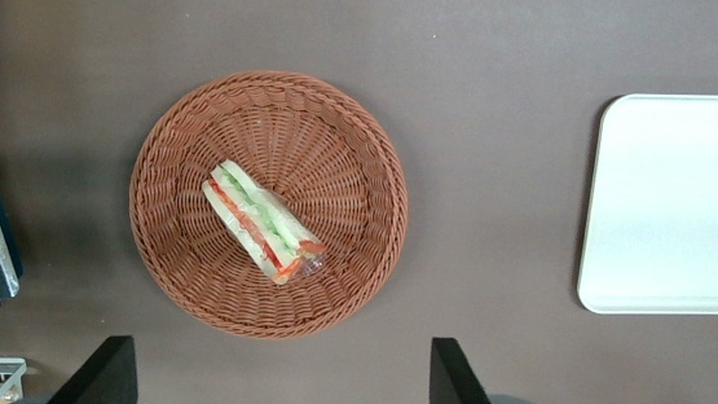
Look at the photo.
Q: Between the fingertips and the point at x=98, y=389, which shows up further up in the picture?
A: the fingertips
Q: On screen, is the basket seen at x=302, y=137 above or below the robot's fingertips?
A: above
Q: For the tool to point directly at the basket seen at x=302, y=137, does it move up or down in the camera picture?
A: up
